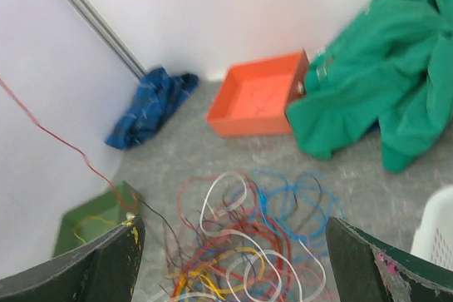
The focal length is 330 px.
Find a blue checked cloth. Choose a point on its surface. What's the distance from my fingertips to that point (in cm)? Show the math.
Where the fingertips would meet: pixel (234, 225), depth ≈ 14.9 cm
Blue checked cloth: pixel (161, 92), depth ≈ 89.7 cm
Ahead = object depth − fingertip depth = 89.7 − 14.9 = 74.8 cm
Right of the fingertips ≈ -21.1 cm
Down from the fingertips ≈ -26.3 cm
Distance = √(ahead² + right² + down²) = √(74.8² + (-21.1)² + (-26.3)²) = 82.0 cm
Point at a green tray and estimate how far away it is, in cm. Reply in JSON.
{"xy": [99, 215], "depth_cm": 80.3}
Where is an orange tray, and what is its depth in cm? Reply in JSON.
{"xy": [258, 90], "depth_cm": 79.1}
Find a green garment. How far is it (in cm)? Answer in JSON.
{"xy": [392, 71], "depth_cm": 48.8}
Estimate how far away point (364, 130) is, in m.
0.548
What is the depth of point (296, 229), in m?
0.539
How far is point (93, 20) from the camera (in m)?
0.874
